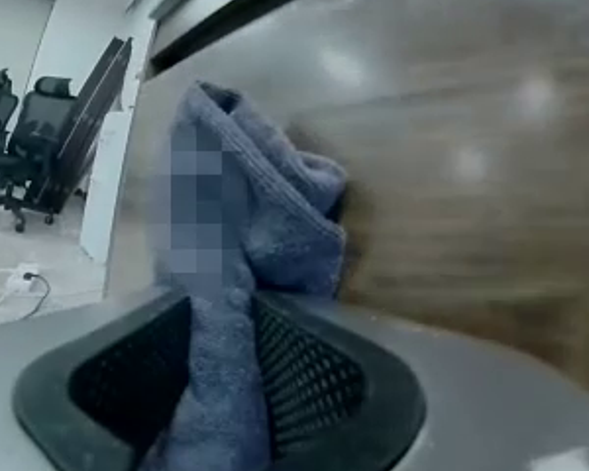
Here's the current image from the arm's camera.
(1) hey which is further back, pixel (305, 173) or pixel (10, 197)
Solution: pixel (10, 197)
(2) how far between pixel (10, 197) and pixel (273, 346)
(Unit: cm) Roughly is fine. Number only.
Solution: 219
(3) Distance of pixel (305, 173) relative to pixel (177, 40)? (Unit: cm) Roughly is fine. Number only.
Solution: 19
